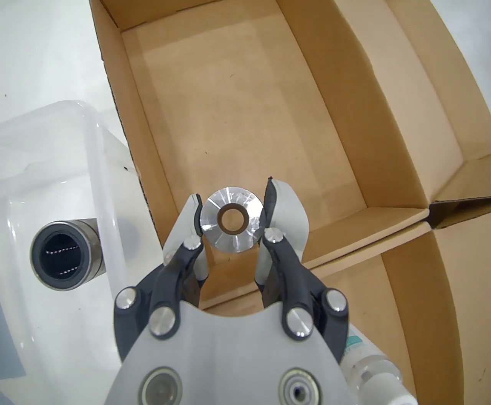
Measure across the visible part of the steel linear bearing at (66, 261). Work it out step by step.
Physical span ≈ 4.9 cm
Endpoints: (59, 221), (72, 289)
Span in the image = √((72 − 59)² + (289 − 221)²) = 69 px
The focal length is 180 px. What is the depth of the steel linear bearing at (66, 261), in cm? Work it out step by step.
Distance from the camera = focal length × physical span / span in the image = 180 × 4.9 / 69 = 12.8 cm
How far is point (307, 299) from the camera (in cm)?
6.3
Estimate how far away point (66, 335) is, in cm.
18.7
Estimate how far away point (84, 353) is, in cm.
18.7
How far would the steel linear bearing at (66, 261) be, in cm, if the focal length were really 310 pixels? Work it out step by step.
Distance from the camera = focal length × physical span / span in the image = 310 × 4.9 / 69 = 22.0 cm
